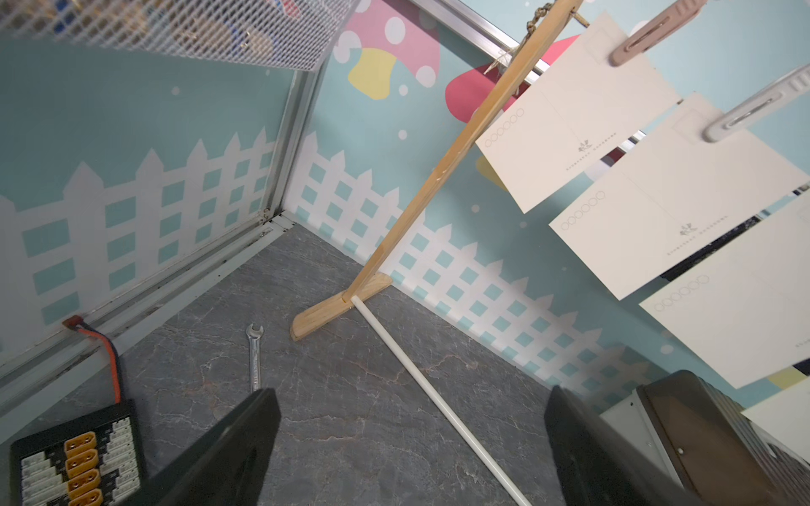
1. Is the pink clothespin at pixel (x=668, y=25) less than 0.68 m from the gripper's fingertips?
Yep
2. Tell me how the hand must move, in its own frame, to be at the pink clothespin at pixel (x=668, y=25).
0.196 m to the right / 0.131 m up / 0.198 m forward
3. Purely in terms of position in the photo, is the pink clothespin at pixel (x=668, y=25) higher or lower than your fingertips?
Higher
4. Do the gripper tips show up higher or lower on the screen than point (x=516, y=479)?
Higher
